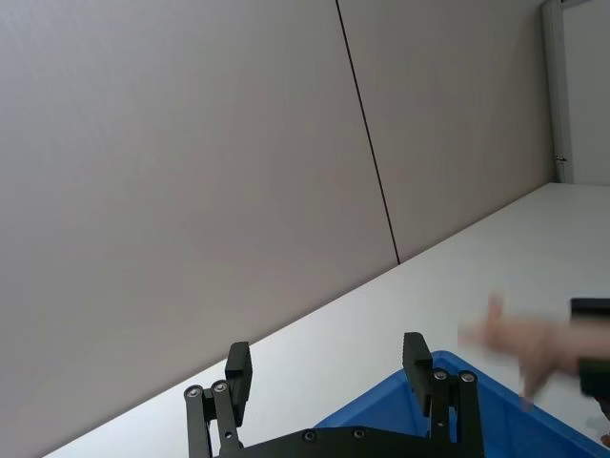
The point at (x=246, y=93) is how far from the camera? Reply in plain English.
The point at (x=246, y=93) is at a depth of 49.7 centimetres.

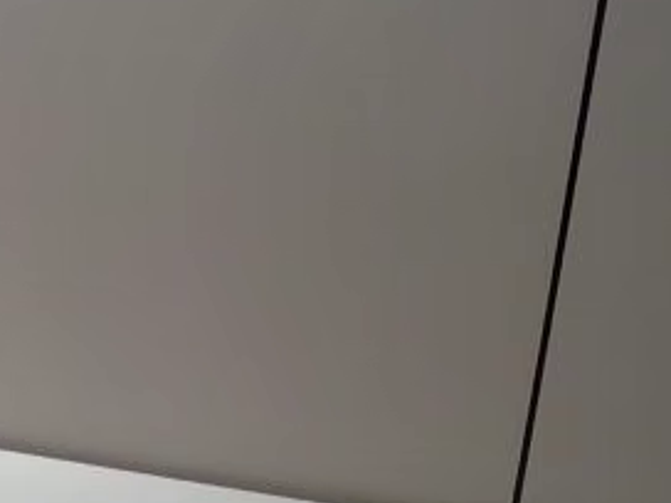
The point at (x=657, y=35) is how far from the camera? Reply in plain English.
The point at (x=657, y=35) is at a depth of 50.4 centimetres.

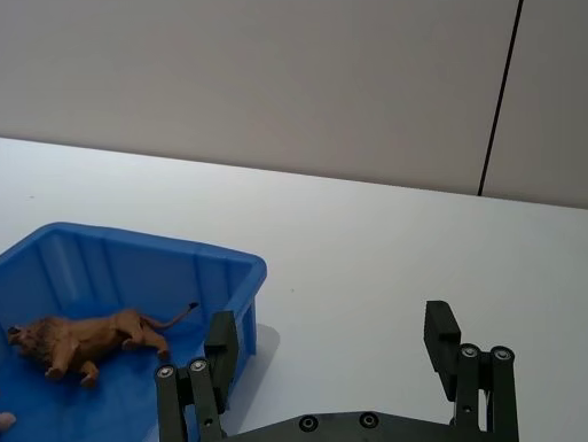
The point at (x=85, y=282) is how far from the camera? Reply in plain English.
The point at (x=85, y=282) is at a depth of 36.1 centimetres.

